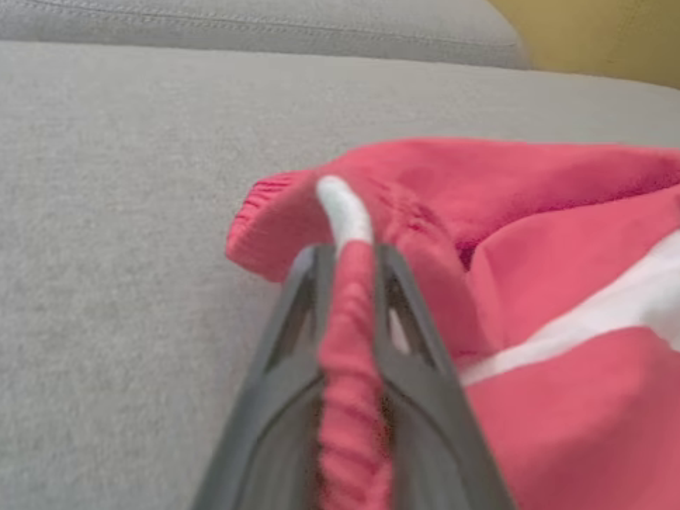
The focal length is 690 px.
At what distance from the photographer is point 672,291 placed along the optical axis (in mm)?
166

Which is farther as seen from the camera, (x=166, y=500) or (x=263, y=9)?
(x=263, y=9)

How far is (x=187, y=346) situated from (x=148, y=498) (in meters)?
0.047

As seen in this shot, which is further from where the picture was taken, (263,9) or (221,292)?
(263,9)

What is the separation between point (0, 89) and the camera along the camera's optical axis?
0.956 ft

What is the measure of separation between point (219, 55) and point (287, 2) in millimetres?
231

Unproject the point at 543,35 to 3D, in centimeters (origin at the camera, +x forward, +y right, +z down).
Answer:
(76.1, 23.0, -24.9)

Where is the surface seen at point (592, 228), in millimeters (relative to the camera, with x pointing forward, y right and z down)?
(187, 69, -7)

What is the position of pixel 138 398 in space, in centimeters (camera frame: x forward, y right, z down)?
(18.3, -5.3, 3.7)

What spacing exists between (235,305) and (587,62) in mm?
635

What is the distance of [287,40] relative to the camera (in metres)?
0.587

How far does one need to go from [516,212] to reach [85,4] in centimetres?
43.0

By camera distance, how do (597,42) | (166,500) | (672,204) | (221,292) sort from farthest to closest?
1. (597,42)
2. (221,292)
3. (672,204)
4. (166,500)

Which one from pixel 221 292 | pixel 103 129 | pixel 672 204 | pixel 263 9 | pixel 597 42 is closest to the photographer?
pixel 672 204

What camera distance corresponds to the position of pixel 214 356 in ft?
0.653

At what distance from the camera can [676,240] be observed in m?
0.183

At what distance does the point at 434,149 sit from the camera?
0.680 feet

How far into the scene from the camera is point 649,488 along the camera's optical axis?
5.24 inches

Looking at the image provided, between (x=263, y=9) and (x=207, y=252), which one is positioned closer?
(x=207, y=252)

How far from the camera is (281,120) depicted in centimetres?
32.1

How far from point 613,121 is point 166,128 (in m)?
0.310

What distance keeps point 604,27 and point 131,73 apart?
1.821ft

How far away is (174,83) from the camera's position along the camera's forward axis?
1.102 feet
